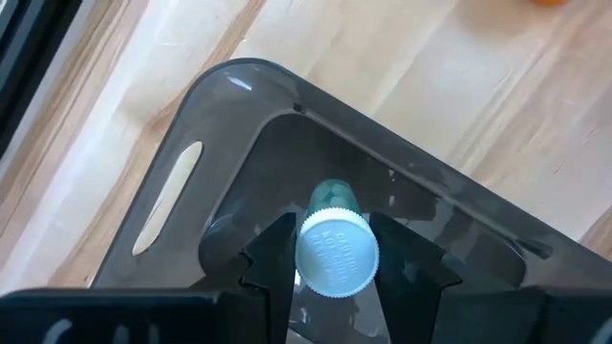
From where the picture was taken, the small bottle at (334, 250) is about 9 centimetres away.
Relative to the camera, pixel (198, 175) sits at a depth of 20 centimetres.
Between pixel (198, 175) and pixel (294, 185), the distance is 6 centimetres.
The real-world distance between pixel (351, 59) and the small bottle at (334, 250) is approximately 13 centimetres.
